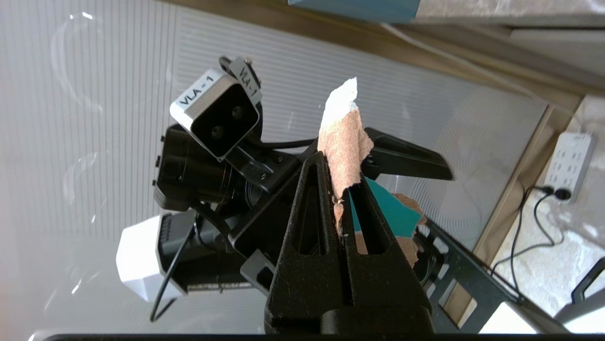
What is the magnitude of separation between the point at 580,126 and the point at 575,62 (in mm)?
359

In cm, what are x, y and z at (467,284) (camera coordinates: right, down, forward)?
(25.4, 17.3, 45.8)

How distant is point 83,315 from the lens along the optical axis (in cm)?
82.1

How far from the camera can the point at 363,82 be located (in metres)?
0.755

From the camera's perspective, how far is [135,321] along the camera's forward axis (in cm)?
87.9

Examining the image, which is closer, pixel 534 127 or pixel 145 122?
pixel 145 122

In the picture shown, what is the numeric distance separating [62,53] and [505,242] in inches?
56.15

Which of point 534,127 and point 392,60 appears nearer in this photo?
point 392,60

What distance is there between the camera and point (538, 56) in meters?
0.789

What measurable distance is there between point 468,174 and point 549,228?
0.333 metres

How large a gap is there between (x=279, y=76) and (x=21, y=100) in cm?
49.7

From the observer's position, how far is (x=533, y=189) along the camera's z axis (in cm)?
106.6

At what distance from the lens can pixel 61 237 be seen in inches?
27.88

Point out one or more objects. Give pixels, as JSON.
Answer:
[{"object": "beige-brown paper scrap", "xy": [344, 137]}]

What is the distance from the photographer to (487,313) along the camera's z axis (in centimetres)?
42.6

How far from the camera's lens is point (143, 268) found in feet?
1.221

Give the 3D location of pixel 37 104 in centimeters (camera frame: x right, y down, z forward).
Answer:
(-50.5, -12.7, 58.5)

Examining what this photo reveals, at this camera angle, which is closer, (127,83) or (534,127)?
(127,83)
